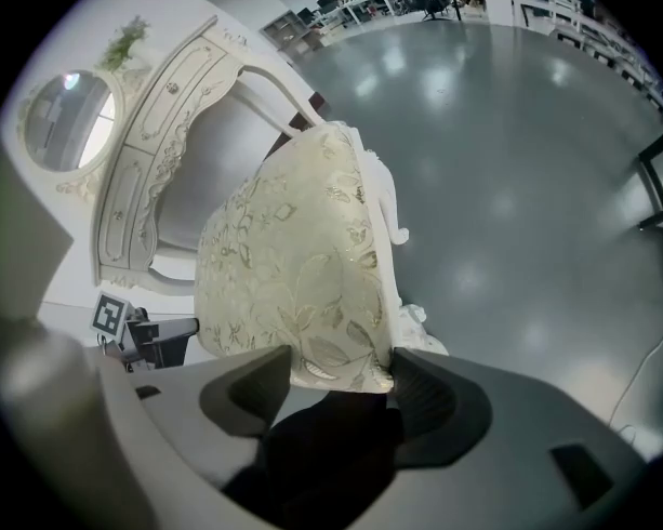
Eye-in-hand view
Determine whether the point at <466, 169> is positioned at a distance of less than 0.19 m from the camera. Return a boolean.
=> False
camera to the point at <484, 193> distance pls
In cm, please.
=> 37.1 cm.
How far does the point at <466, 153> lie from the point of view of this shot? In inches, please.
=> 15.4 in.
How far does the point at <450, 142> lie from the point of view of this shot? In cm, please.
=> 41.9 cm.
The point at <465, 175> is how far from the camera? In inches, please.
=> 15.8 in.
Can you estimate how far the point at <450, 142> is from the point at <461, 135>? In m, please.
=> 0.052 m.
